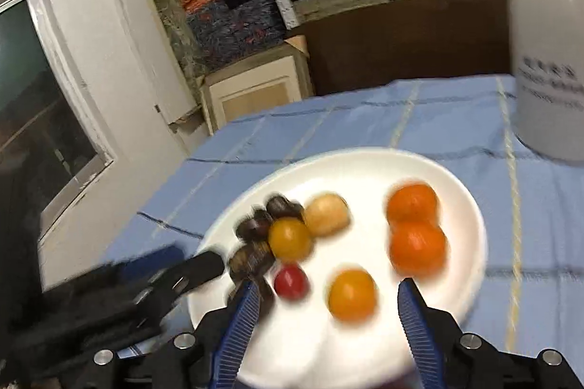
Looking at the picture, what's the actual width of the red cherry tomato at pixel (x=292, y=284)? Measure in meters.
0.028 meters
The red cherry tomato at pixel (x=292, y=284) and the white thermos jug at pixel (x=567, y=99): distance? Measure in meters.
Around 0.319 meters, point to point.
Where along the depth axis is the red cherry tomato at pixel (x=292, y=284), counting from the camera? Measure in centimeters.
Estimated at 22.1 centimeters.
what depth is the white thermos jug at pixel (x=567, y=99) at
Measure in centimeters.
It's 21.0 centimeters away.
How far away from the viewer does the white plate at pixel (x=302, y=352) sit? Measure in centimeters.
19.6 centimeters or so.
